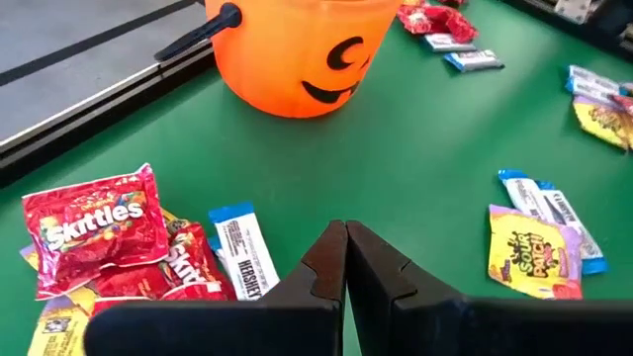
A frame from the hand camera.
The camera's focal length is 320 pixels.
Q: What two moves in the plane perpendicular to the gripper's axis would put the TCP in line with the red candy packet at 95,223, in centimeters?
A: left: 15.8 centimeters and down: 4.3 centimeters
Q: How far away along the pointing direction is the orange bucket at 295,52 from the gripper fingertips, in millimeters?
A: about 153 millimeters
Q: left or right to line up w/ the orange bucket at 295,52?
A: left
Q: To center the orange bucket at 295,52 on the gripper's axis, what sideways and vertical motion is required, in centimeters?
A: left: 2.8 centimeters and up: 6.3 centimeters
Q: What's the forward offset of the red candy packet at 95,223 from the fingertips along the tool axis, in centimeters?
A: about 9.0 centimeters
